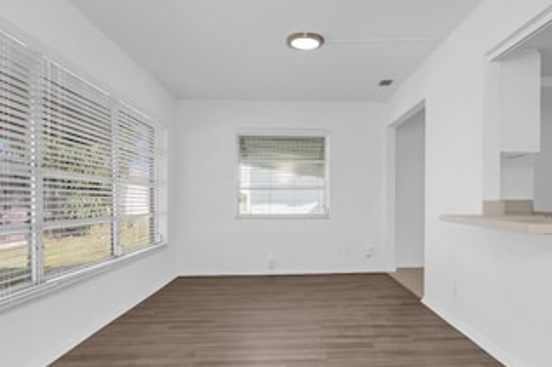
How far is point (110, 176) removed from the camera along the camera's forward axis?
4513 mm

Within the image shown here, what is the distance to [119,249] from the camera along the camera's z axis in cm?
471

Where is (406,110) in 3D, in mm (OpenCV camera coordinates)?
(1641, -895, 5612)

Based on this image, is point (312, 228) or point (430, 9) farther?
point (312, 228)

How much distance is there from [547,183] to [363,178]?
9.14 ft

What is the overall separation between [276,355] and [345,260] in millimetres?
3818

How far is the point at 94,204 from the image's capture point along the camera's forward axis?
163 inches

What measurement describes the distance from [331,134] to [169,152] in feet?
7.80

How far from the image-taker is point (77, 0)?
3.60 m

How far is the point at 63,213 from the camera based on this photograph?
3.60 metres

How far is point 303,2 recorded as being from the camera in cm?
347

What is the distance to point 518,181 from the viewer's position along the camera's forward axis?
3.38 meters

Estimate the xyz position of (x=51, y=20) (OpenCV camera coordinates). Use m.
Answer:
(-1.51, -1.11, 3.37)

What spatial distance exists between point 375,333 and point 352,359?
0.68 m

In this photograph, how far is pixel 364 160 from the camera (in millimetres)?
6986

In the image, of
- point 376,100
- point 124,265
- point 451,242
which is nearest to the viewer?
point 451,242

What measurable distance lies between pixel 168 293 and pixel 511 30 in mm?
4616

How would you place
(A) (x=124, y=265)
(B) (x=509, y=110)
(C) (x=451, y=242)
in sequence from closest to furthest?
(B) (x=509, y=110) → (C) (x=451, y=242) → (A) (x=124, y=265)

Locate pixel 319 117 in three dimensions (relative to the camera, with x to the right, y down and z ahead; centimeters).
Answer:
(70, -99, 701)

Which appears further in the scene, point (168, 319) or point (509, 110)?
point (168, 319)

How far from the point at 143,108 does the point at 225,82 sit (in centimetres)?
111

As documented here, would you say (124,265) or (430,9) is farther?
(124,265)

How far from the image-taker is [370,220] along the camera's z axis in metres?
6.97
